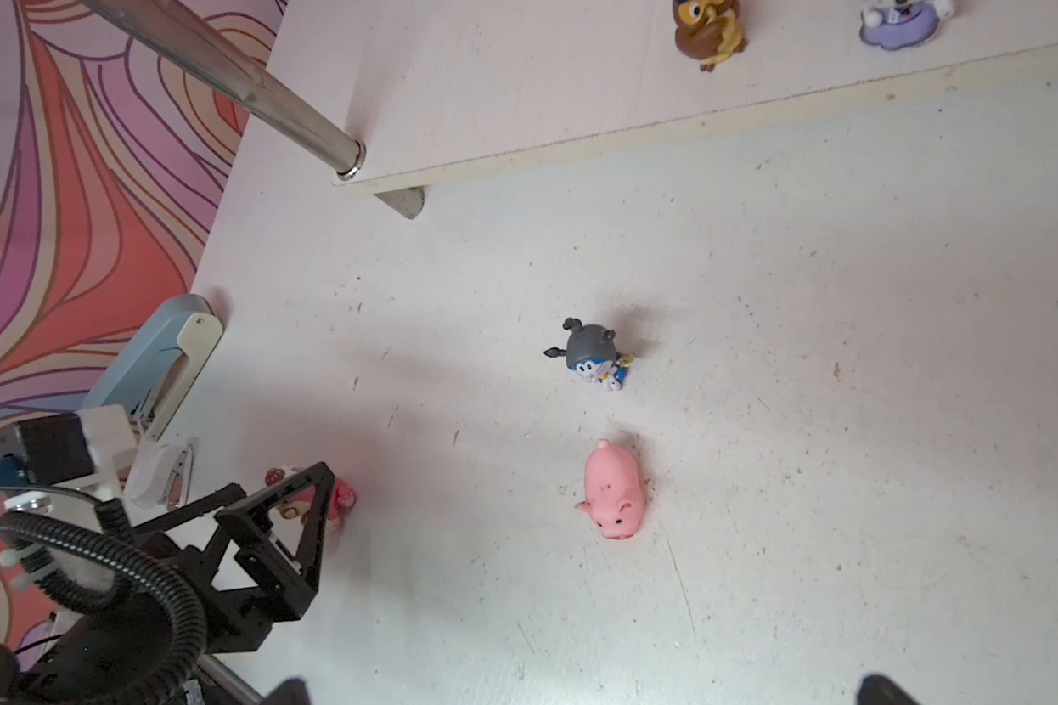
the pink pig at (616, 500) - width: 3.4 centimeters
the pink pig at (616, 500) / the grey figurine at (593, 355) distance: 7.6 centimeters
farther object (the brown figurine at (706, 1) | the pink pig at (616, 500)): the pink pig
